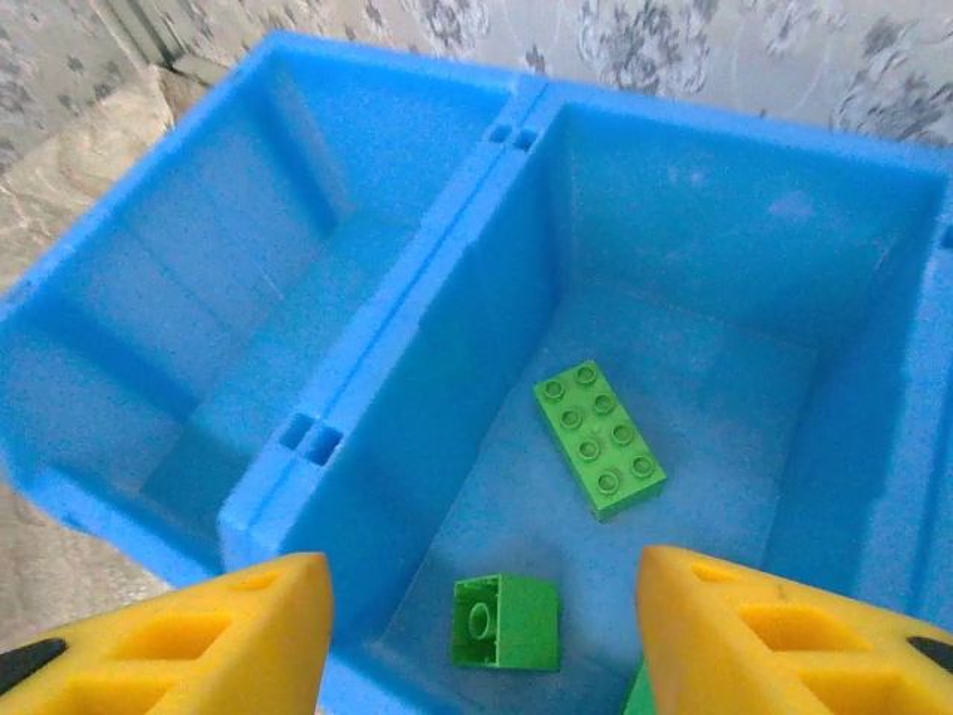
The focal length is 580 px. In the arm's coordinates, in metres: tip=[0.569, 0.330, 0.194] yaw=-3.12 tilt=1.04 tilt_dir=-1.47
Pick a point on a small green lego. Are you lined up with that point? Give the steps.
Small green lego: at (507, 621)
Going straight down, the gripper lands at: (540, 669)
Error right in the picture ~ -0.010 m
Error up in the picture ~ 0.014 m
Picture right, in the arm's axes = (cos(yaw), sin(yaw)) = (cos(-3.12), sin(-3.12)) = (-1.000, -0.022)
Picture up, in the arm's axes = (-sin(yaw), cos(yaw)) = (0.022, -1.000)
Move = error right * picture right + error up * picture up = -0.010 * (-1.000, -0.022) + 0.014 * (0.022, -1.000) = (0.010, -0.014) m
Target = tip + move = (0.569, 0.330) + (0.010, -0.014) = (0.579, 0.316) m
Distance to move = sqrt(0.010**2 + (-0.014)**2) = 0.017 m
Lined up (within 0.02 m)? 0.017 < 0.02, so yes
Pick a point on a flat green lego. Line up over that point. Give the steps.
Flat green lego: at (599, 440)
Going straight down, the gripper lands at: (540, 669)
Error right in the picture ~ 0.033 m
Error up in the picture ~ 0.086 m
Picture right, in the arm's axes = (cos(yaw), sin(yaw)) = (cos(-3.12), sin(-3.12)) = (-1.000, -0.022)
Picture up, in the arm's axes = (-sin(yaw), cos(yaw)) = (0.022, -1.000)
Move = error right * picture right + error up * picture up = 0.033 * (-1.000, -0.022) + 0.086 * (0.022, -1.000) = (-0.031, -0.087) m
Target = tip + move = (0.569, 0.330) + (-0.031, -0.087) = (0.538, 0.243) m
Distance to move = sqrt((-0.031)**2 + (-0.087)**2) = 0.092 m
Already lined up (within 0.02 m)? 0.092 >= 0.02, so no
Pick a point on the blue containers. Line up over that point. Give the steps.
Blue containers: at (447, 283)
Going straight down, the gripper lands at: (540, 669)
Error right in the picture ~ -0.017 m
Error up in the picture ~ 0.105 m
Picture right, in the arm's axes = (cos(yaw), sin(yaw)) = (cos(-3.12), sin(-3.12)) = (-1.000, -0.022)
Picture up, in the arm's axes = (-sin(yaw), cos(yaw)) = (0.022, -1.000)
Move = error right * picture right + error up * picture up = -0.017 * (-1.000, -0.022) + 0.105 * (0.022, -1.000) = (0.019, -0.105) m
Target = tip + move = (0.569, 0.330) + (0.019, -0.105) = (0.588, 0.225) m
Distance to move = sqrt(0.019**2 + (-0.105)**2) = 0.107 m
Already lined up (within 0.02 m)? 0.107 >= 0.02, so no
